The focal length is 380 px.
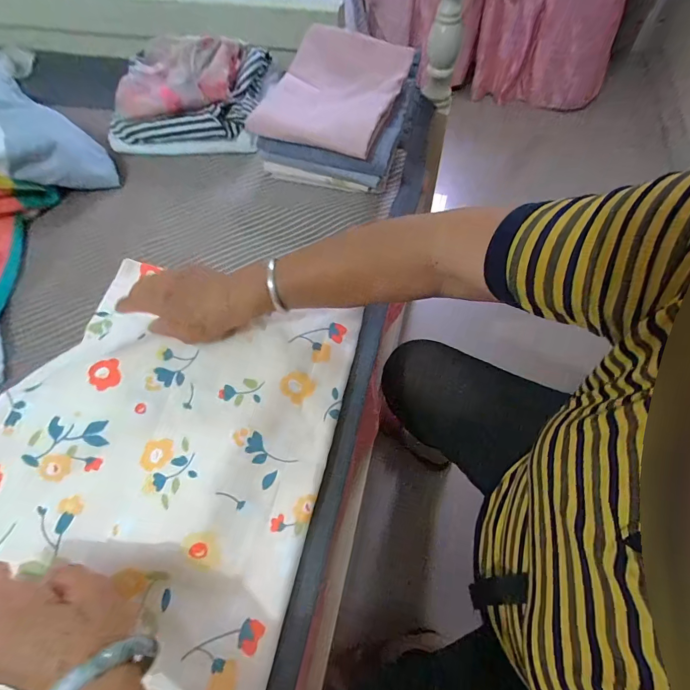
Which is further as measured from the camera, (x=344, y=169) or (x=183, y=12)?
(x=183, y=12)

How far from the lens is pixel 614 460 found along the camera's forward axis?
0.251 metres

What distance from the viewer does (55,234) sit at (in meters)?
0.594

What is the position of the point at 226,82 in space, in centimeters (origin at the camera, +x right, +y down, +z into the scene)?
(-18.1, -40.1, 61.0)

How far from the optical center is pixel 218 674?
0.294m

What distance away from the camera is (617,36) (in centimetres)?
148.8

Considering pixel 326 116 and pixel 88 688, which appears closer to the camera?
pixel 88 688

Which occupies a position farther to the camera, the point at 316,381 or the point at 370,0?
the point at 370,0

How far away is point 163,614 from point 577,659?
0.320 meters

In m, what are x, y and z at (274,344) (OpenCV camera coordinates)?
(-0.078, 0.002, 0.423)

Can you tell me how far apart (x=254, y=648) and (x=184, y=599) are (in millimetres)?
74

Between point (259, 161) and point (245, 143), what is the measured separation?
0.155 ft

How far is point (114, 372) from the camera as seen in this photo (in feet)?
1.331

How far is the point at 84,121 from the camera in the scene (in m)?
0.711

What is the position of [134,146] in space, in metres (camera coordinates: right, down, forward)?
(-0.348, -0.326, 0.655)

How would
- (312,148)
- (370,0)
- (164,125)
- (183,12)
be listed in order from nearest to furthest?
1. (312,148)
2. (164,125)
3. (183,12)
4. (370,0)

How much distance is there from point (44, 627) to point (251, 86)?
0.729 metres

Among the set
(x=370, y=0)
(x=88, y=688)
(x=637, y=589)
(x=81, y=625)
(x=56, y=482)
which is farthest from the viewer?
(x=370, y=0)

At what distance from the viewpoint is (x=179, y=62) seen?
65.4 centimetres

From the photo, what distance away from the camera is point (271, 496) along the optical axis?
1.190 feet

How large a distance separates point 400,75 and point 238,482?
1.971 feet

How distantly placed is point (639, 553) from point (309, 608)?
0.999 ft

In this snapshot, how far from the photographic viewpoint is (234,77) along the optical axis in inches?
24.44
